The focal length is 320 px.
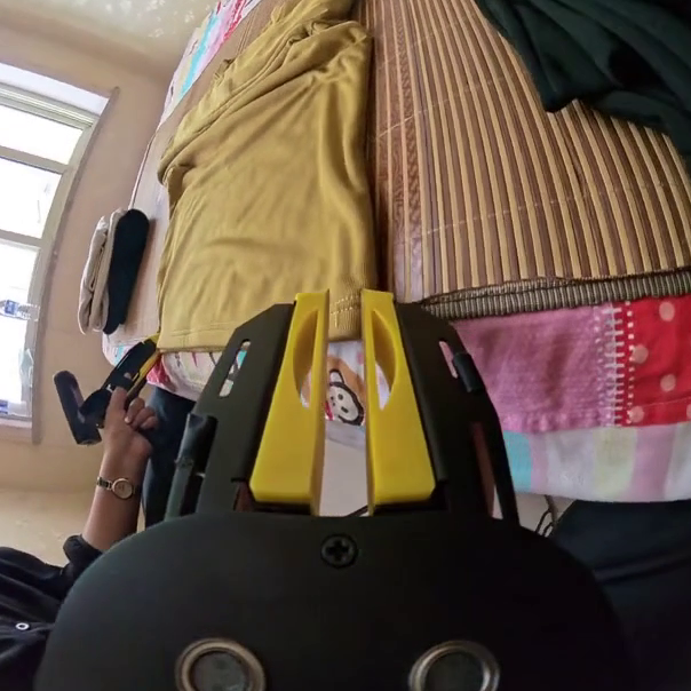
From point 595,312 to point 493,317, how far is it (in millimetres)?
51

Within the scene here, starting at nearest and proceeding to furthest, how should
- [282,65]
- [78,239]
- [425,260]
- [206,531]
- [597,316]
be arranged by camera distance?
1. [206,531]
2. [597,316]
3. [425,260]
4. [282,65]
5. [78,239]

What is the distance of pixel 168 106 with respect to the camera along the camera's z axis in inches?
36.91

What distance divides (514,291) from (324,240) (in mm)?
136

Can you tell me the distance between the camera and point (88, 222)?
3.948ft

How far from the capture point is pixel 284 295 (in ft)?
0.80

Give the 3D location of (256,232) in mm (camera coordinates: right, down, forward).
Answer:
(-84, -105, 283)

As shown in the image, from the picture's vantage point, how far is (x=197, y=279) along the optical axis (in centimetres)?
35.2

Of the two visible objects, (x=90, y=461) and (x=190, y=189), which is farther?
(x=90, y=461)

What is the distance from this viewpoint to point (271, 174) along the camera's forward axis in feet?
0.92

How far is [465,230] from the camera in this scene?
16.3 cm

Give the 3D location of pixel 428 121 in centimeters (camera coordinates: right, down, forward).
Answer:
(5.8, -15.1, 18.2)

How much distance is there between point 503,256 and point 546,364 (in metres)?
0.06

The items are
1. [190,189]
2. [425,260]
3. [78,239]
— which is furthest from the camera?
[78,239]

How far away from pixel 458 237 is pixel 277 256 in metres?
0.15

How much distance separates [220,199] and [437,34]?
29.9cm

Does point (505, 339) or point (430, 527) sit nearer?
point (430, 527)

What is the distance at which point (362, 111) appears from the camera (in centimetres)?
21.5

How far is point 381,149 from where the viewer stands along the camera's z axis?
211 mm

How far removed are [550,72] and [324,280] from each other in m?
0.19

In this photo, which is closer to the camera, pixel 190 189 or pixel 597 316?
pixel 597 316

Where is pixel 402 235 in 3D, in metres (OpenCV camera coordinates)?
(0.036, -0.069, 0.193)

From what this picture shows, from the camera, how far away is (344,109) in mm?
221
